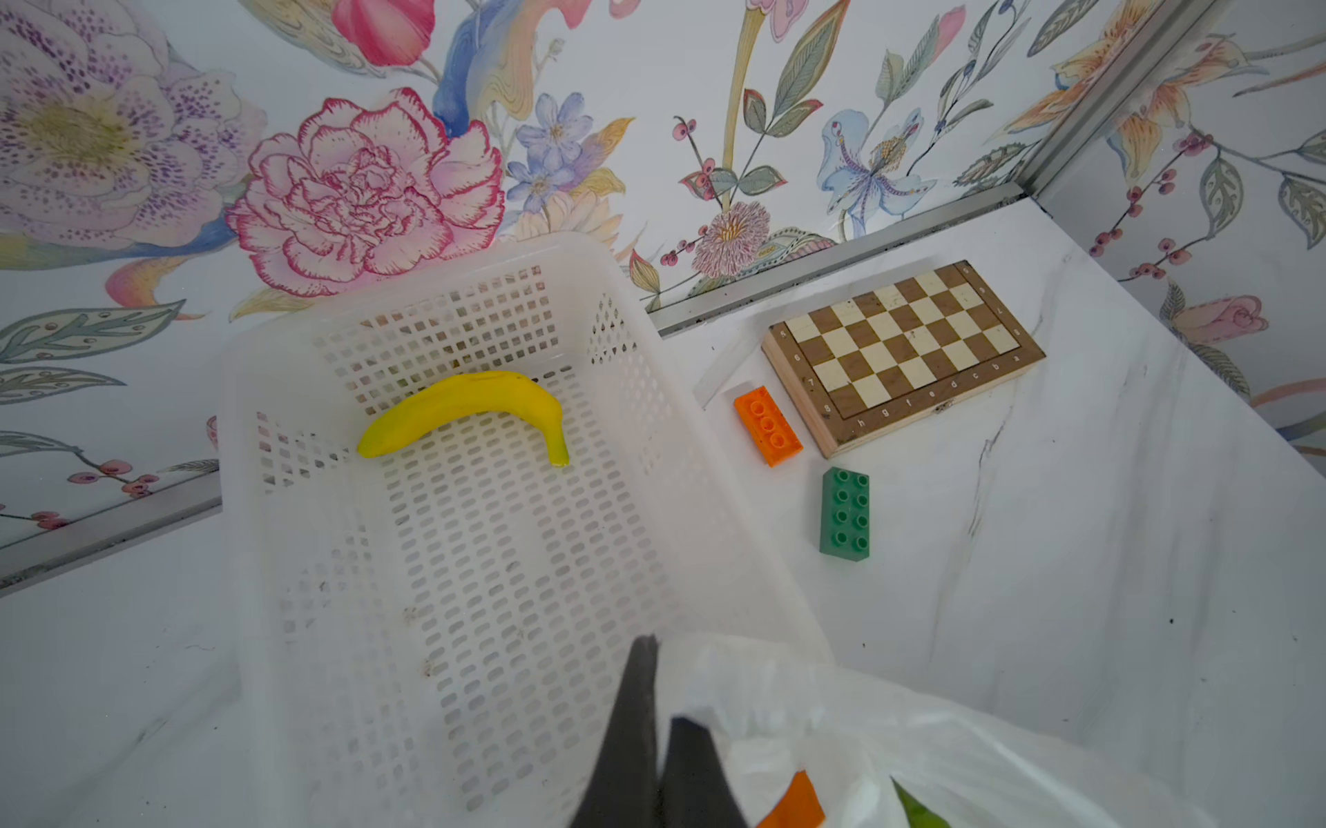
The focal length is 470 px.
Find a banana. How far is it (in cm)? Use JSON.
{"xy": [467, 395], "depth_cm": 36.3}
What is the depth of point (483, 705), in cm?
30.7
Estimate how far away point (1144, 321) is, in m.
0.509
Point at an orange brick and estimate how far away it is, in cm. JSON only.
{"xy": [757, 409], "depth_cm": 41.3}
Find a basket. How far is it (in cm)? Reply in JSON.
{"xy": [458, 576], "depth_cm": 33.9}
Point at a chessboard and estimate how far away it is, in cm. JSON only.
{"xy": [881, 357], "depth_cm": 42.4}
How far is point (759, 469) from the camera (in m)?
0.400
